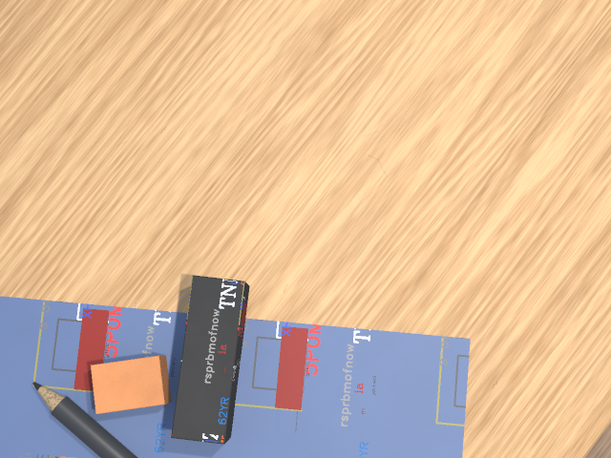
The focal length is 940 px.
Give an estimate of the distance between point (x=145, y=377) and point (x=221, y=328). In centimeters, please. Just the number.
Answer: 7
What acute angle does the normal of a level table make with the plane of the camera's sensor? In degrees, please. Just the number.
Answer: 83
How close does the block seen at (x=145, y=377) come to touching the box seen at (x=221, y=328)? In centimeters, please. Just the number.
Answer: 1
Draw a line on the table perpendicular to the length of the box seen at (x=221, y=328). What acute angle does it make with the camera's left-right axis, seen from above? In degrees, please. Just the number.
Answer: 9
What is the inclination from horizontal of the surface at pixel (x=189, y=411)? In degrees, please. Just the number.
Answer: 0
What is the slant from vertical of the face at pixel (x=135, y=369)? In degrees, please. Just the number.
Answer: 90
